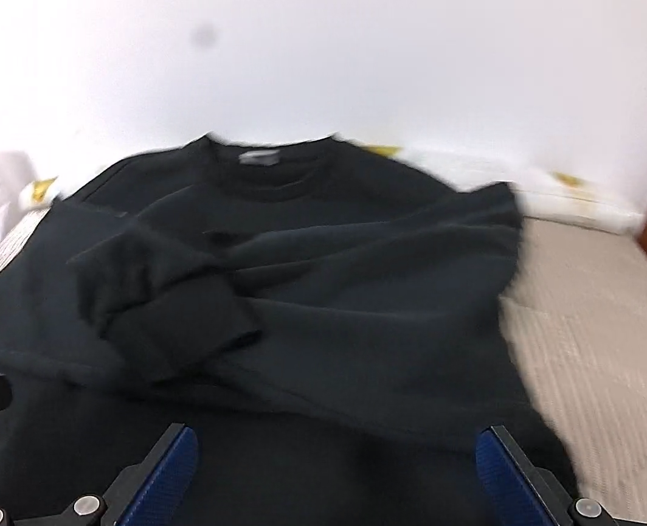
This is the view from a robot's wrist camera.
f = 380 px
Give a pixel on a beige quilted cover, and its distance along the optical axis in m. Answer "NOT_FOUND" if you can't see it. column 634, row 366, 0.23 m
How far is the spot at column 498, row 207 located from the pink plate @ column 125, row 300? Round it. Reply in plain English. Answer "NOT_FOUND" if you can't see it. NOT_FOUND
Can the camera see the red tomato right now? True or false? False
Is it the case that the spot at column 433, row 101 lies farther from the camera than the spot at column 261, row 517? True or false? True
